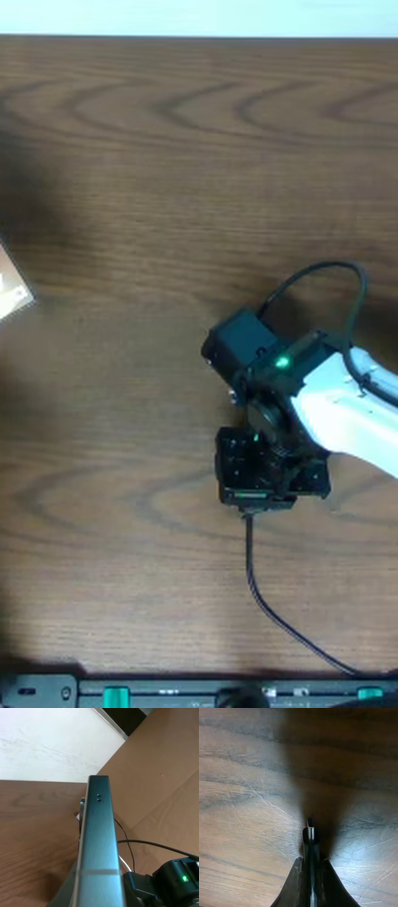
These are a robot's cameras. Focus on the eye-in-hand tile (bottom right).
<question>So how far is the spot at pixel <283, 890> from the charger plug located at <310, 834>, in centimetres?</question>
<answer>approx. 2.6cm</answer>
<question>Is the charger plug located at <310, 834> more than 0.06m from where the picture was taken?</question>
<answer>yes</answer>
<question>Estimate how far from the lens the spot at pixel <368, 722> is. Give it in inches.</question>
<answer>approx. 1.8in</answer>
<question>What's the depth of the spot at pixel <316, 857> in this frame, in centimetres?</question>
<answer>approx. 8.5cm</answer>
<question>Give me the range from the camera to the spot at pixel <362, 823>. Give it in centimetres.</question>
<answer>approx. 7.0cm</answer>
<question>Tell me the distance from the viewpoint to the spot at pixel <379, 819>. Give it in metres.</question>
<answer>approx. 0.067m</answer>
